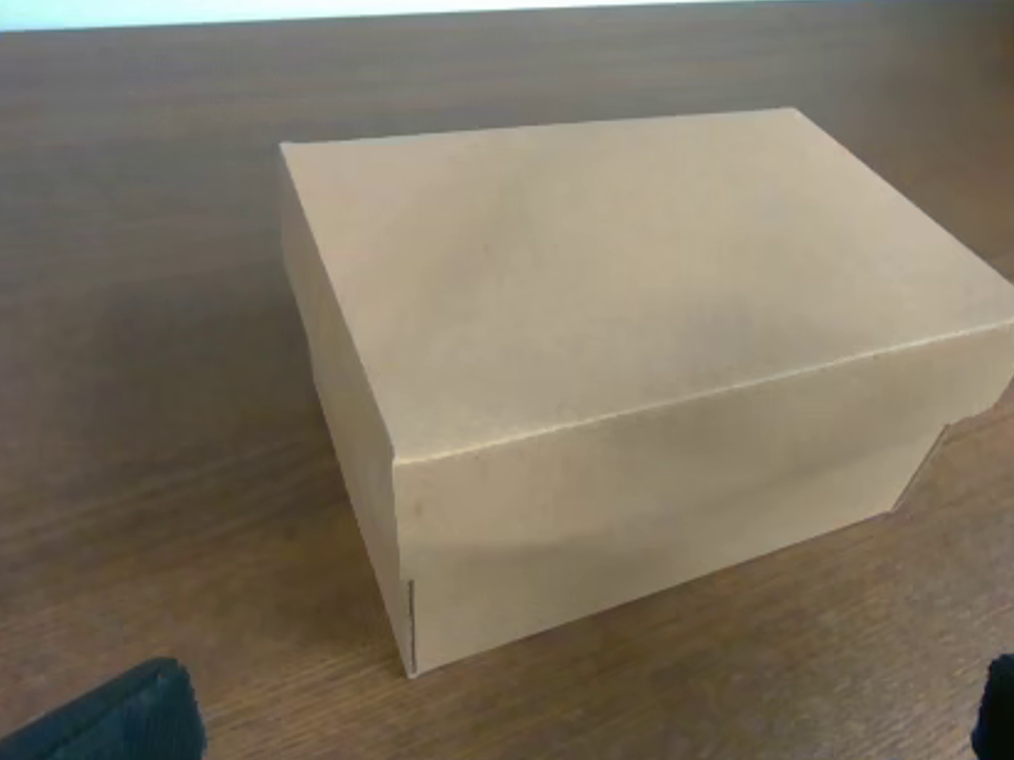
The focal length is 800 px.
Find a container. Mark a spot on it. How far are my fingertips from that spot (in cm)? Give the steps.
Where the fingertips would meet: at (590, 696), depth: about 9.5 cm
Container: at (647, 339), depth: about 20.0 cm
Forward = object depth - fingertip depth = 20.0 - 9.5 = 10.5 cm
Right of the fingertips: about 1.3 cm
Down from the fingertips: about -5.2 cm
Total distance = sqrt(forward^2 + right^2 + down^2) = sqrt(10.5^2 + 1.3^2 + (-5.2)^2) = 11.8 cm
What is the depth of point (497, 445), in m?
0.171
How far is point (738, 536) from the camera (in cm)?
26.4
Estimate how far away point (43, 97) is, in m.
0.434
